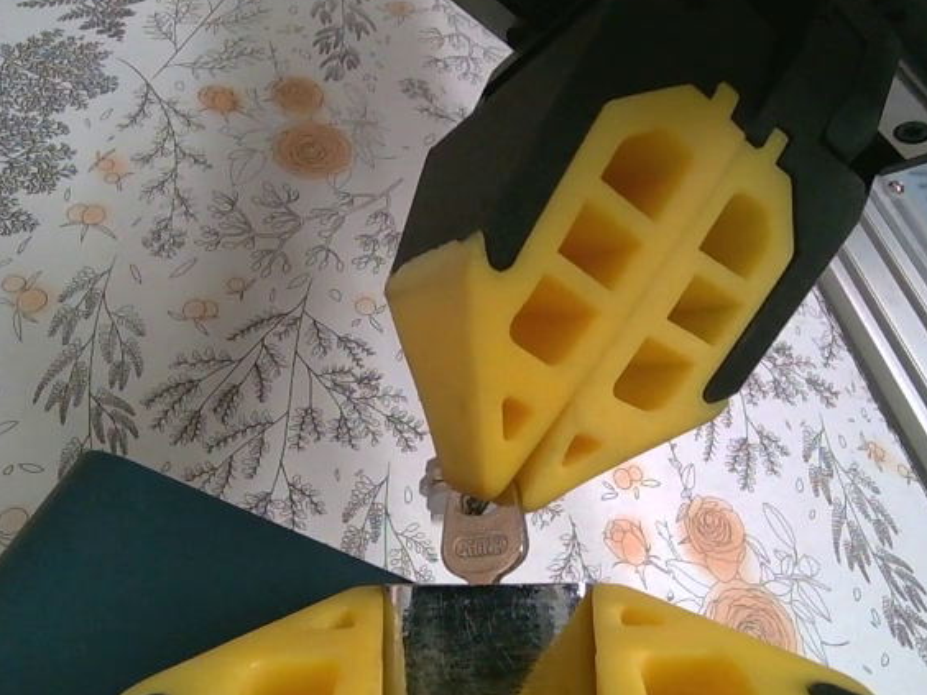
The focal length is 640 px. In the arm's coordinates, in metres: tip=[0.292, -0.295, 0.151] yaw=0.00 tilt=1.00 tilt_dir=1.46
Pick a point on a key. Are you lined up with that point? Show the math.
Key: at (485, 546)
Where the gripper would land if it went straight down: (488, 618)
Error right in the picture ~ 0.000 m
Error up in the picture ~ 0.010 m
Picture right, in the arm's axes = (cos(yaw), sin(yaw)) = (cos(0.00), sin(0.00)) = (1.000, 0.000)
Picture up, in the arm's axes = (-sin(yaw), cos(yaw)) = (0.000, 1.000)
Move = error right * picture right + error up * picture up = 0.000 * (1.000, 0.000) + 0.010 * (0.000, 1.000) = (0.000, 0.010) m
New position = tip + move = (0.292, -0.295) + (0.000, 0.010) = (0.292, -0.285) m
Length of the move = sqrt(0.000**2 + 0.010**2) = 0.010 m
Lined up (within 0.02 m)? 0.010 < 0.02, so yes
